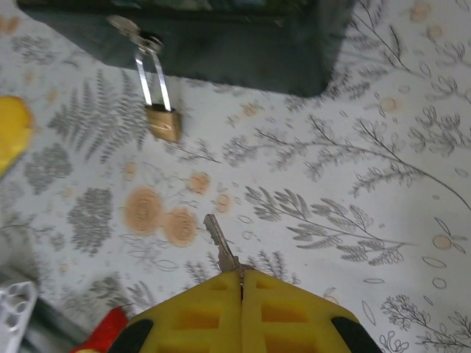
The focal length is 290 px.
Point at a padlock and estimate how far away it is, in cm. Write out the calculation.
Location: (164, 119)
Edges: (145, 39), (169, 140)
Apparent span = sqrt((169 - 145)**2 + (140 - 39)**2) = 104 px
Real span ~ 7.6 cm
Distance from the camera = focal length * real span / apparent span = 290 * 7.6 / 104 = 21.2 cm
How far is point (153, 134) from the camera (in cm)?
24.4
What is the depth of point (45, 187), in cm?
29.7
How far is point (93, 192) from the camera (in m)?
0.269
